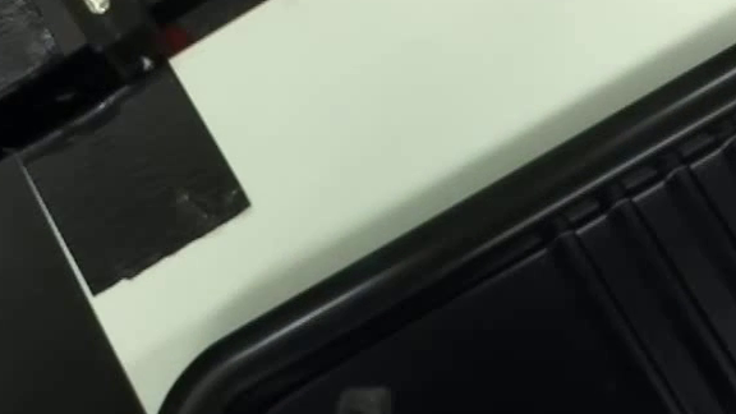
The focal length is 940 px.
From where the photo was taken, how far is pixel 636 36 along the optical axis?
25.8cm

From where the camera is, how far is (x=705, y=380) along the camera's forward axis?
229mm

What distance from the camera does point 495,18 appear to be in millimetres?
266

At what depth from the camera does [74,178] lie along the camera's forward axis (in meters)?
0.273

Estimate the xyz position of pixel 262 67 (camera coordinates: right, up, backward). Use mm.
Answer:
(-29, 39, -273)

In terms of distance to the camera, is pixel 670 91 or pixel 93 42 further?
pixel 93 42

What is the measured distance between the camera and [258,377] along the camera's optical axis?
0.743 feet

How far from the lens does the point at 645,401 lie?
23.0 centimetres

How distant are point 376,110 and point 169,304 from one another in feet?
0.254

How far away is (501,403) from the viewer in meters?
0.236

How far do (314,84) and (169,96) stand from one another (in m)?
0.041

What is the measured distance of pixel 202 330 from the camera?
0.256 meters

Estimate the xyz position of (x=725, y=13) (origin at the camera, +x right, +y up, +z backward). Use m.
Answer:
(0.098, 0.053, -0.256)

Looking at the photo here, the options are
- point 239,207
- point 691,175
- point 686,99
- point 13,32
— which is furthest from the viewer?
point 13,32

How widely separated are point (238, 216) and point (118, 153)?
0.129 feet

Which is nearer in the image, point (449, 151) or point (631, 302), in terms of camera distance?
point (631, 302)

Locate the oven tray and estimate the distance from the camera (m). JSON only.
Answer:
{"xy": [555, 400], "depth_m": 0.234}

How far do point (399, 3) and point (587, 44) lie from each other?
5.4 cm
